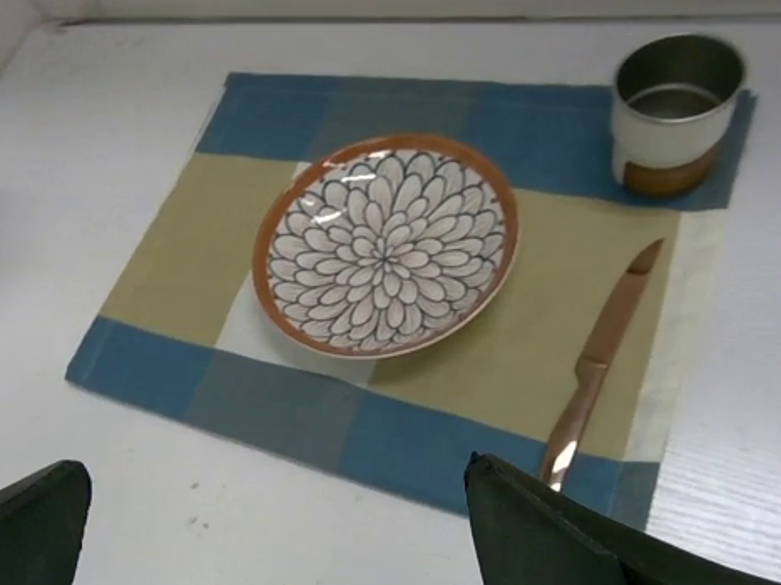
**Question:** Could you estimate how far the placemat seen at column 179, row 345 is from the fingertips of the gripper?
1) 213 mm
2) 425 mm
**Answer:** 2) 425 mm

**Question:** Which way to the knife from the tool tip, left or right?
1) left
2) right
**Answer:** 2) right

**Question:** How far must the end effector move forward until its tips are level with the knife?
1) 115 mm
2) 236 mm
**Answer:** 2) 236 mm

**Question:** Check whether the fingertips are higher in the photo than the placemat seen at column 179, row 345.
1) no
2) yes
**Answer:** 1) no

